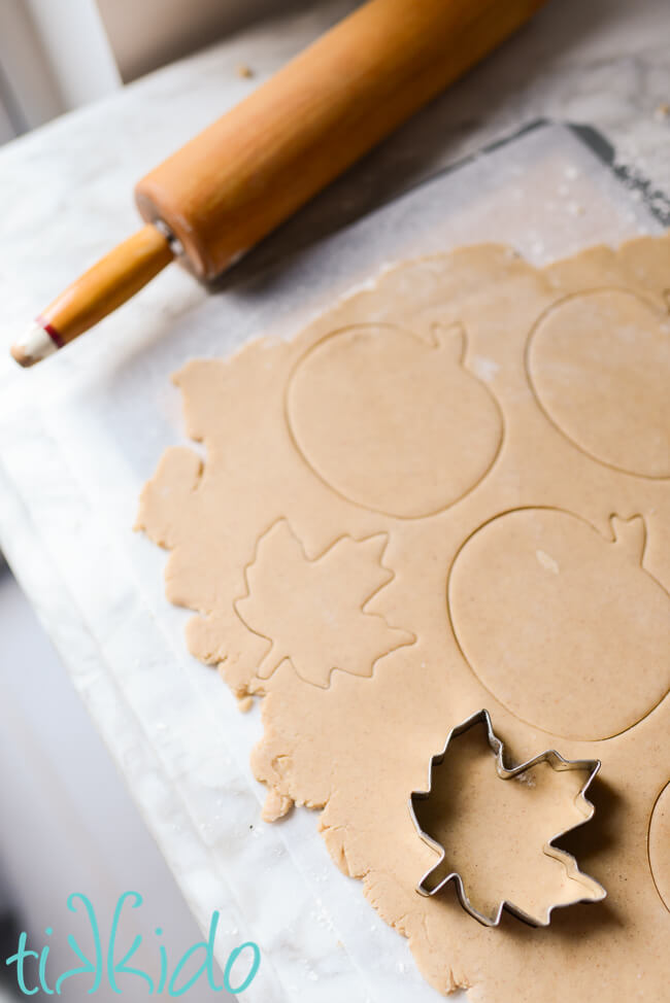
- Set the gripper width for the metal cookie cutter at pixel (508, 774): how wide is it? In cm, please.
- About 7.2 cm.
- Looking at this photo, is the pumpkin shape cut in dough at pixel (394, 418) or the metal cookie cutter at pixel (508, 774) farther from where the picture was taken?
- The pumpkin shape cut in dough.
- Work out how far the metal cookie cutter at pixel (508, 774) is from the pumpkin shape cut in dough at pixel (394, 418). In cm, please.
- About 14.6 cm.
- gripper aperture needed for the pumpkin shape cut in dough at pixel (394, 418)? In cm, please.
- About 8.5 cm.
